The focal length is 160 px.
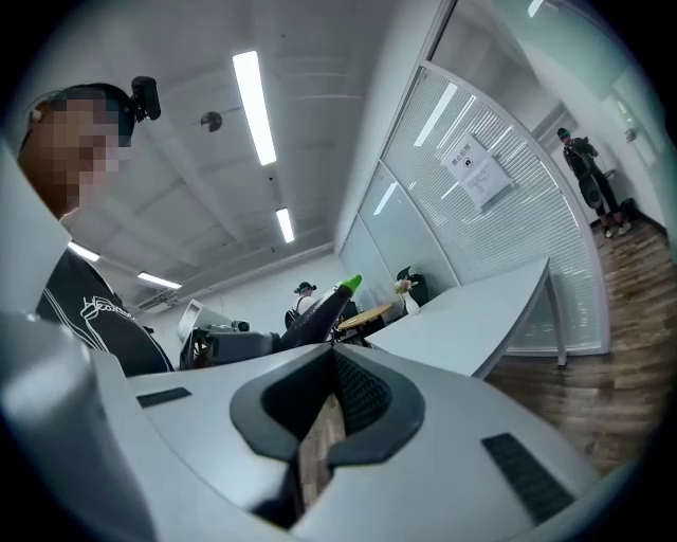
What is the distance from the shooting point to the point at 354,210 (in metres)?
2.858

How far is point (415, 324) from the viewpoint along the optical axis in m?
1.050

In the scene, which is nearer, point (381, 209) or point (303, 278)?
point (381, 209)

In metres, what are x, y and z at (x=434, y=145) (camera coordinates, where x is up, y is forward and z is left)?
(1.025, 1.035, -0.823)

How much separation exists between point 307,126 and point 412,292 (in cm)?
302.1

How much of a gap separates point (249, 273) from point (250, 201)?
205.8cm

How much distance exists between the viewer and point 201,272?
4.170m

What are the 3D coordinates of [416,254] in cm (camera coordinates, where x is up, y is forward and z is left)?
(14.7, 183.0, -96.8)

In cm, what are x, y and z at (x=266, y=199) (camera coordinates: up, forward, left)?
(154.9, 335.9, 163.8)

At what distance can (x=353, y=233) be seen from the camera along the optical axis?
3403 millimetres

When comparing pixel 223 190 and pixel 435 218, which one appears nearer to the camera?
pixel 435 218

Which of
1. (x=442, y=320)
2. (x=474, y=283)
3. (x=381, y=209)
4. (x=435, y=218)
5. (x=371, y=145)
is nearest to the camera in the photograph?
(x=442, y=320)

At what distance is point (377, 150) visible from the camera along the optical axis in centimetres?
168.8

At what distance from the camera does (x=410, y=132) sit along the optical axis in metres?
1.176

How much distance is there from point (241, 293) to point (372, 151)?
4.964 m

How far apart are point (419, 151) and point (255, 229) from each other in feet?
13.678

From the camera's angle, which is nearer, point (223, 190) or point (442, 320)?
point (442, 320)

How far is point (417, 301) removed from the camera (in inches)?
68.12

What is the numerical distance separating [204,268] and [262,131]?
498.2 centimetres

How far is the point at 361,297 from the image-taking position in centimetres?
446.5

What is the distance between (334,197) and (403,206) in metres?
2.216

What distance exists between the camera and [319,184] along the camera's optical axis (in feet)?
11.567

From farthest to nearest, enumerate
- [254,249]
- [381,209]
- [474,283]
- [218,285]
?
[254,249]
[218,285]
[381,209]
[474,283]
